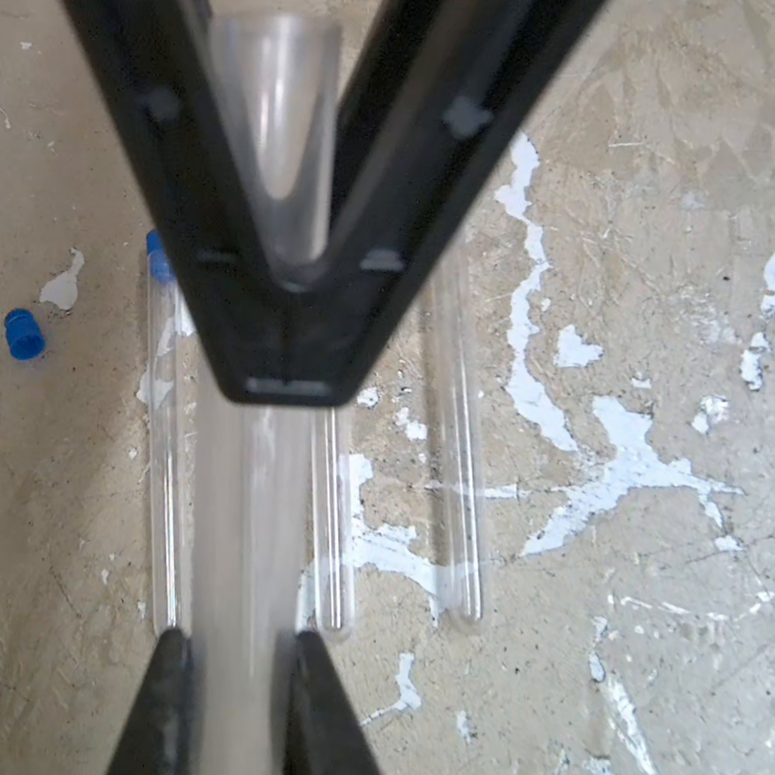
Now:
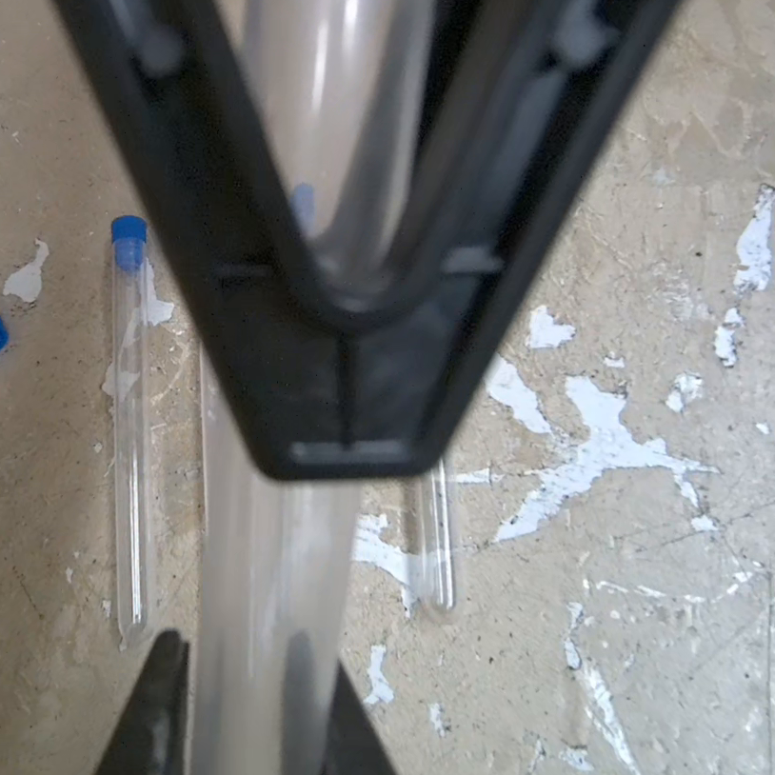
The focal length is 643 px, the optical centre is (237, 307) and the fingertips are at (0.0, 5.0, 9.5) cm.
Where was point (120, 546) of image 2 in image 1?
[154, 549]
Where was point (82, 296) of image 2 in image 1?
[117, 305]
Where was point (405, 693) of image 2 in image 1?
[432, 700]
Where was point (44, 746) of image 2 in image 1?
[81, 741]
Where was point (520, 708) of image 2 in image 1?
[544, 718]
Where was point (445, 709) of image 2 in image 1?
[471, 717]
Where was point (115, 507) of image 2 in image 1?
[150, 512]
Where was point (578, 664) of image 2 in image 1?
[602, 676]
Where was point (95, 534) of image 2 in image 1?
[130, 538]
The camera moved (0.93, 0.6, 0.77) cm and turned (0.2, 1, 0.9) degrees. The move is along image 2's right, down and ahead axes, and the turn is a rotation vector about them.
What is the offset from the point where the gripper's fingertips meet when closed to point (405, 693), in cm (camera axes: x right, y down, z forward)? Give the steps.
Same point in image 1: (432, 700)
Lens distortion: small
With the camera's turn undone = (432, 700) rotated by (-0.2, -1, -0.9) degrees = (426, 698)
Shift in x = 426 − 405 = 21 px
Pixels from centre = 426 − 237 = 189 px
Depth = (focal length × move right − pixels from centre × move ahead) ÷ shift = (643 × 0.93 − 189 × 0.77) ÷ 21 = (597.99 − 145.53) ÷ 21 = 452.46 ÷ 21 = 21.5 cm
Right of the camera ≈ 5.6 cm
Down from the camera ≈ 12.1 cm
Offset = (right, down, depth) − fingertips = (5.6, 12.1, 21.5) − (0.0, 5.0, 9.5) = (5.6, 7.1, 12.0) cm
Would the fingertips close on that exact spot? no
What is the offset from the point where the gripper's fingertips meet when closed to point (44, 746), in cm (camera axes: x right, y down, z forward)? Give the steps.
Same point in image 1: (81, 741)
Lens distortion: small
With the camera's turn undone = (81, 741) rotated by (-0.2, -1, -0.9) degrees = (76, 749)
Shift in x = 76 − 44 = 32 px
Pixels from centre = 76 − 237 = -161 px
Depth = (focal length × move right − pixels from centre × move ahead) ÷ shift = (643 × 0.93 − (-161) × 0.77) ÷ 32 = (597.99 − (-123.97)) ÷ 32 = 721.96 ÷ 32 = 22.6 cm
Right of the camera ≈ -6.8 cm
Down from the camera ≈ 14.5 cm
Offset = (right, down, depth) − fingertips = (-6.8, 14.5, 22.6) − (0.0, 5.0, 9.5) = (-6.8, 9.5, 13.1) cm
Would the fingertips close on that exact spot? no
